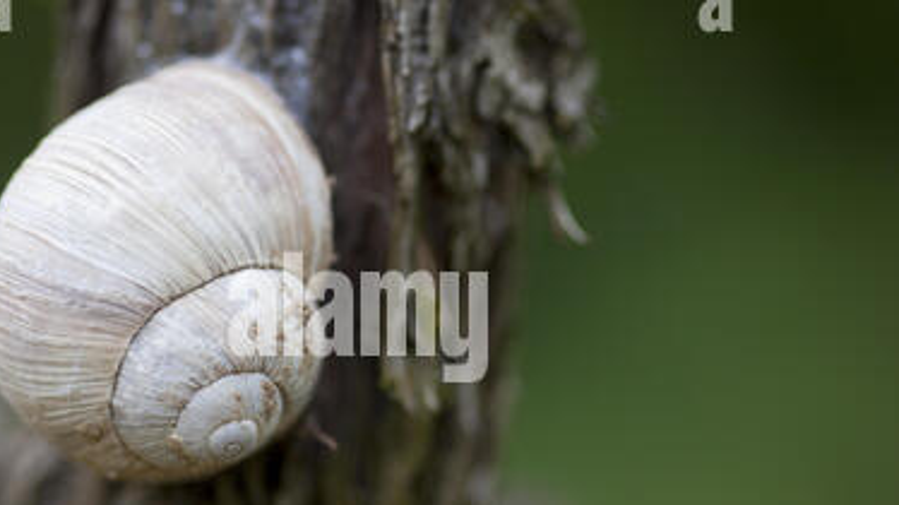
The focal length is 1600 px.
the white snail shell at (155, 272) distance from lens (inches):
5.6
